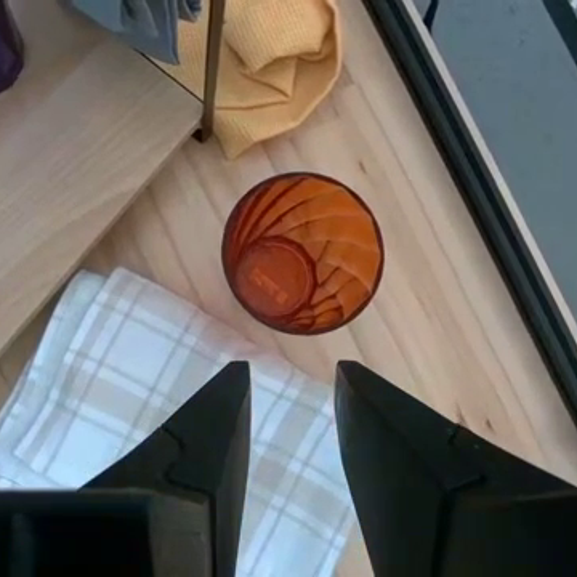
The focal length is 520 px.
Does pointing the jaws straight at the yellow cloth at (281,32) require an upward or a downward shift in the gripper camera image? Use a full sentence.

To line up on the yellow cloth at (281,32), the camera view shows the gripper should go up.

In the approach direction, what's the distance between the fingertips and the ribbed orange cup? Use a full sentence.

To be level with the ribbed orange cup, the gripper must still advance 27.6 centimetres.

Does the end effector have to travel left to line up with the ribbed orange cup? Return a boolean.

false

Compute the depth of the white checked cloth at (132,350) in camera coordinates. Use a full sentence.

The white checked cloth at (132,350) is at a depth of 35.3 centimetres.

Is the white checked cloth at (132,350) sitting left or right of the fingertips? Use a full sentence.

The lateral correction needed for the white checked cloth at (132,350) is to the left.

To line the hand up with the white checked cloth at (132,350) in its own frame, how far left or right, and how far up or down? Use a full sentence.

Move the gripper 9.2 centimetres to the left and 10.5 centimetres down.

